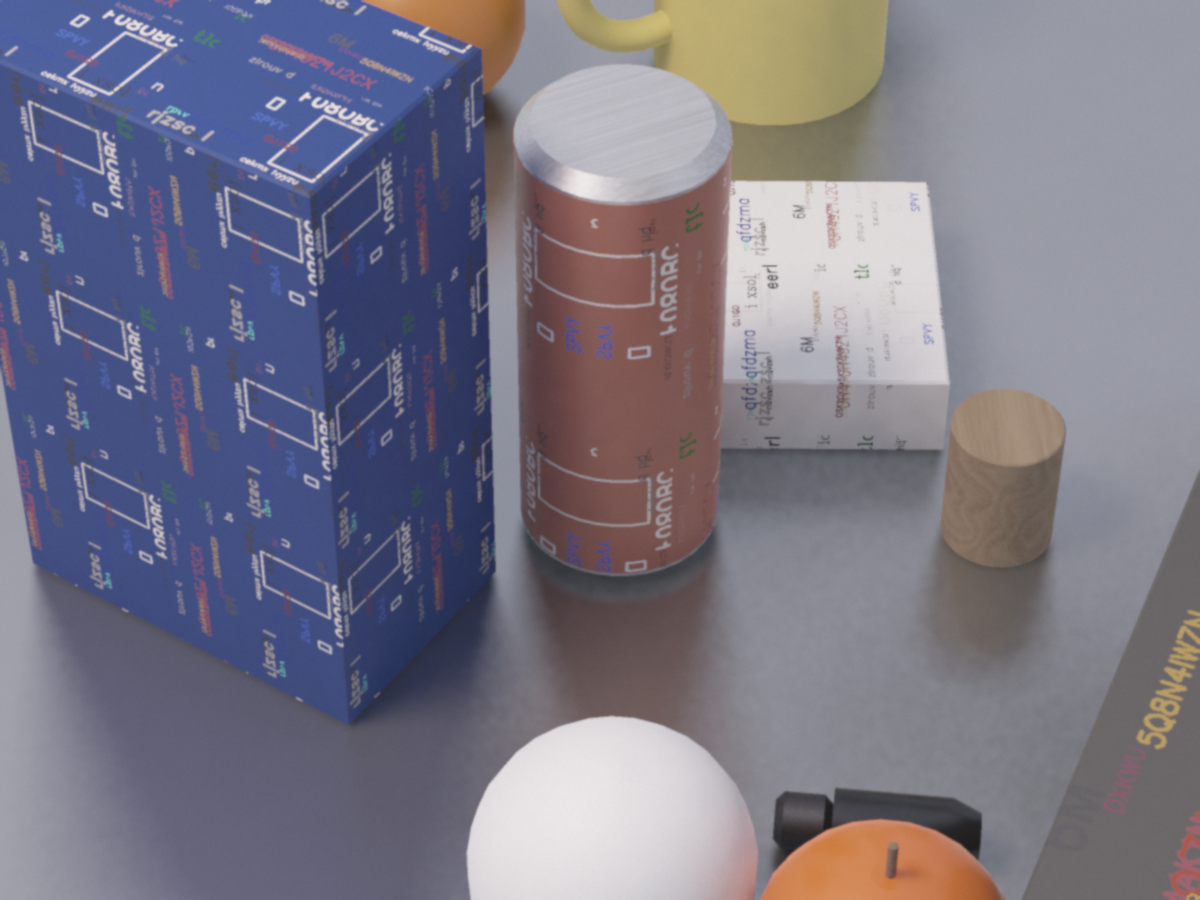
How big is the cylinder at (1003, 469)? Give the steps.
True span: about 4.7 cm
Edge pixels: (991, 566), (1013, 389)
Apparent span = sqrt((1013 - 991)^2 + (566 - 389)^2) = 178 px
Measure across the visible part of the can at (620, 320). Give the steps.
True span: about 5.2 cm
Edge pixels: (517, 320), (724, 320)
Apparent span = 724 - 517 = 207 px
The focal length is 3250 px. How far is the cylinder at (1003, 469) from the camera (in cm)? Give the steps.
Distance from the camera = focal length * true span / apparent span = 3250 * 4.7 / 178 = 85.8 cm
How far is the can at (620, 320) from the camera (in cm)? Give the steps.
Distance from the camera = focal length * true span / apparent span = 3250 * 5.2 / 207 = 81.6 cm
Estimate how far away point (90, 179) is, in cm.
74.6
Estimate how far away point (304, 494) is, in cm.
77.2
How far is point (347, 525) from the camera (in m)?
0.778
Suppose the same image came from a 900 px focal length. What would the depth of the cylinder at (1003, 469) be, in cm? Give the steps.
Distance from the camera = focal length * true span / apparent span = 900 * 4.7 / 178 = 23.8 cm
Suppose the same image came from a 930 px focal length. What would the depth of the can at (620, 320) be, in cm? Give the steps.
Distance from the camera = focal length * true span / apparent span = 930 * 5.2 / 207 = 23.4 cm
